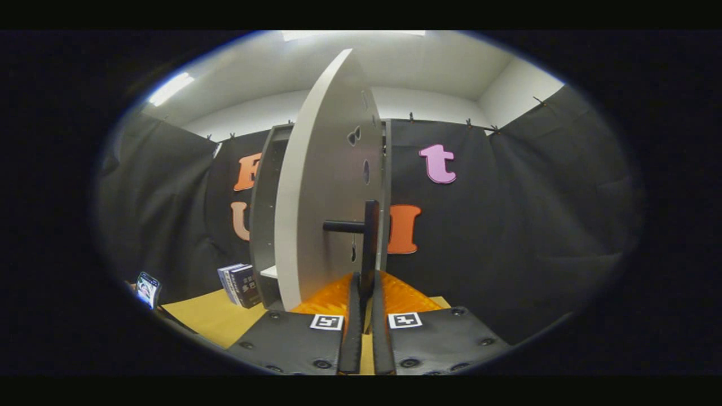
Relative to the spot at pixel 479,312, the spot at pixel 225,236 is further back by two hundred ten millimetres.
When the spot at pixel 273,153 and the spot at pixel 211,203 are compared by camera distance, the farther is the spot at pixel 211,203.
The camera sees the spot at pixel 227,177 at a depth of one thousand seventy-five millimetres.
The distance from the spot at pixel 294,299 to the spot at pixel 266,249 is five hundred eighty-two millimetres.
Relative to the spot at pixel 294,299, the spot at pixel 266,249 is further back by four hundred eighty-five millimetres.
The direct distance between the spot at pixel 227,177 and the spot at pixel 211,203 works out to two hundred seventy-one millimetres.
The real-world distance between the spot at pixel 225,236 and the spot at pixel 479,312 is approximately one thousand eight hundred eight millimetres.
